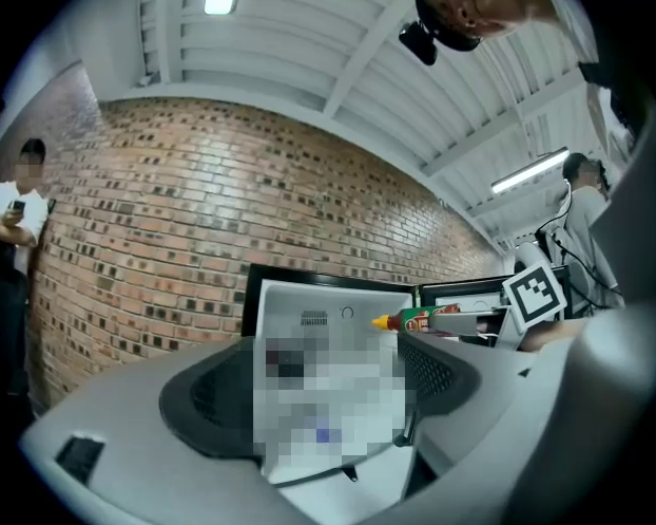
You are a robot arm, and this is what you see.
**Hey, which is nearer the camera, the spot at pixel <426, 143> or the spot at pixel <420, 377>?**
The spot at pixel <420, 377>

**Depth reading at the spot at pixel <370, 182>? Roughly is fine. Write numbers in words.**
Forty-six inches

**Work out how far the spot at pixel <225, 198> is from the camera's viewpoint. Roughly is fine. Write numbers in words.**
Twenty-seven inches

